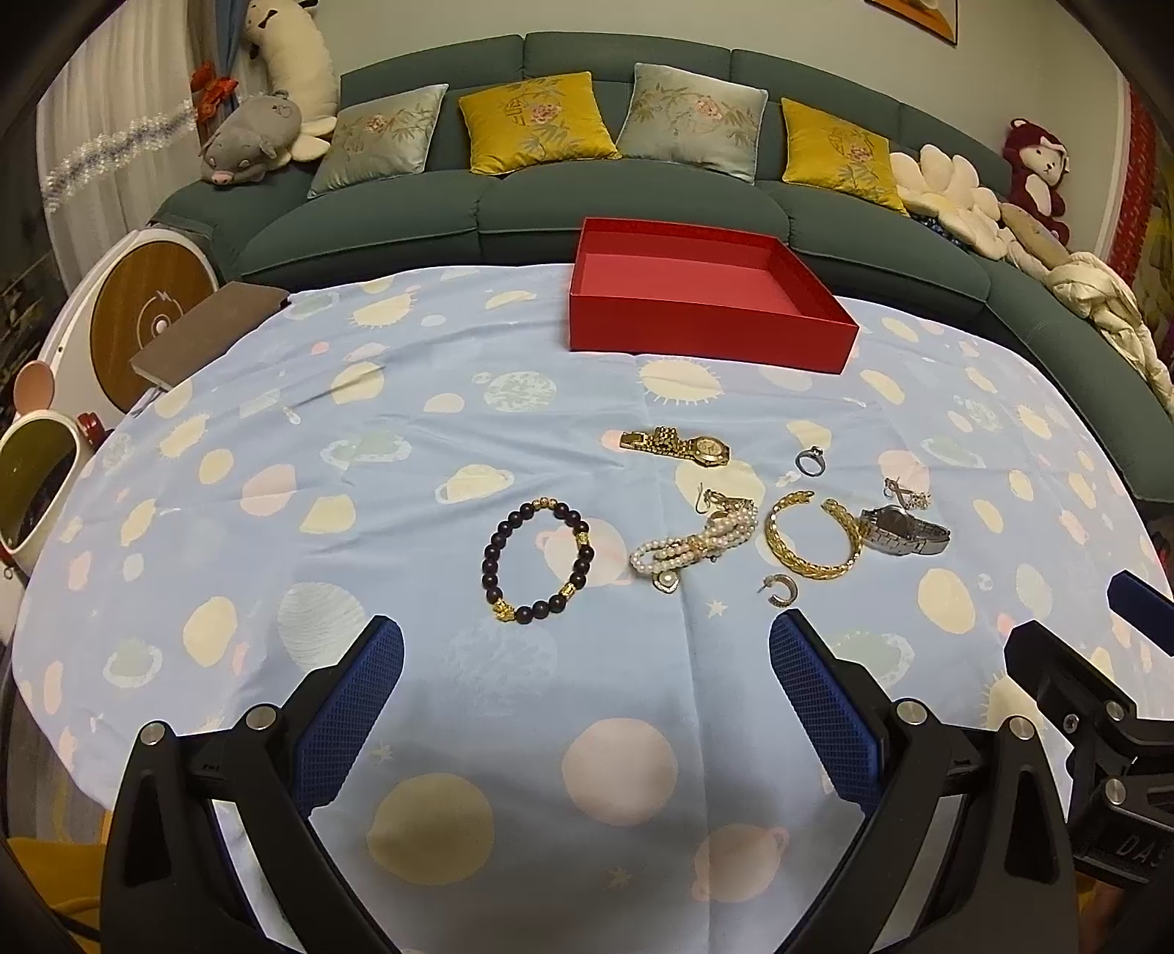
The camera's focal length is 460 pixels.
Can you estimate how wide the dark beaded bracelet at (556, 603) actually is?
5.6 cm
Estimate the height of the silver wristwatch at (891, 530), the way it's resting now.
1.5 cm
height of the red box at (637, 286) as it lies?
4.8 cm
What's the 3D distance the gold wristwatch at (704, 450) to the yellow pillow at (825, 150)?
136.4 cm
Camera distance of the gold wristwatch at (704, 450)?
27.6 cm
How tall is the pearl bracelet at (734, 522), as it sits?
1.6 cm
